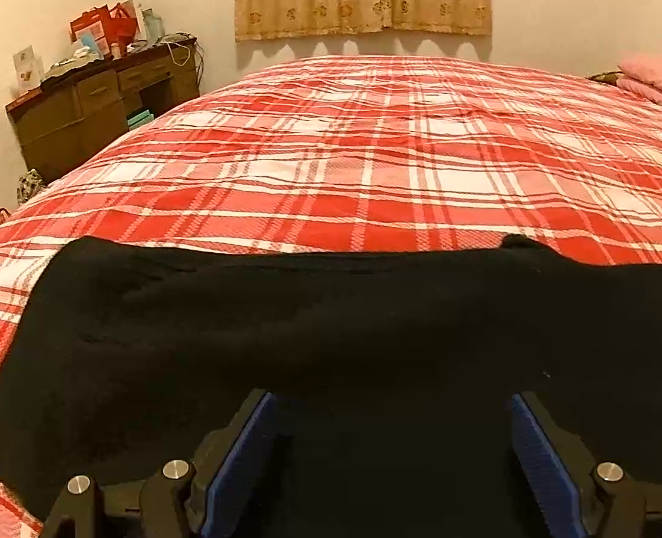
> Locate a bed with one point.
(386,151)
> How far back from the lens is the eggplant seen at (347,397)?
I don't see any eggplant in this image.
> Where in the image can you see the pants?
(386,338)
> Please tell me the depth of the point at (235,163) as seen from the camera.
328 millimetres
> Estimate, in the real 3D scene, the distance from the point at (346,91) to the point at (215,171).
383 millimetres
